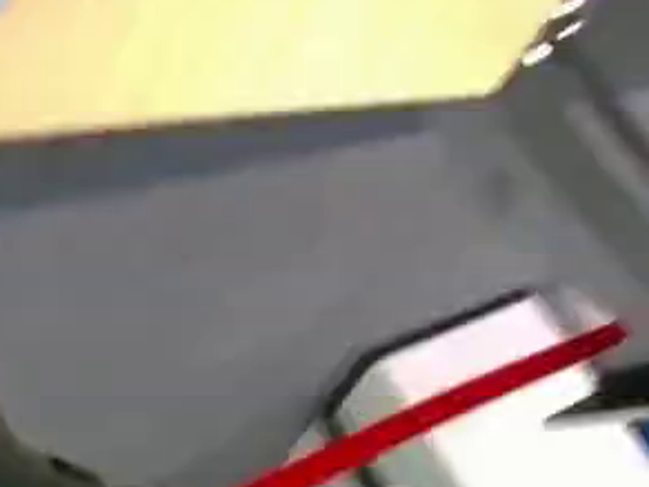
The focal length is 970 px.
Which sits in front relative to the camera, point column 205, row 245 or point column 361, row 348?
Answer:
point column 205, row 245
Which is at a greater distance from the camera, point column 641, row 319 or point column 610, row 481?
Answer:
point column 610, row 481
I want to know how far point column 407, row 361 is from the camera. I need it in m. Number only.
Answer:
3.73
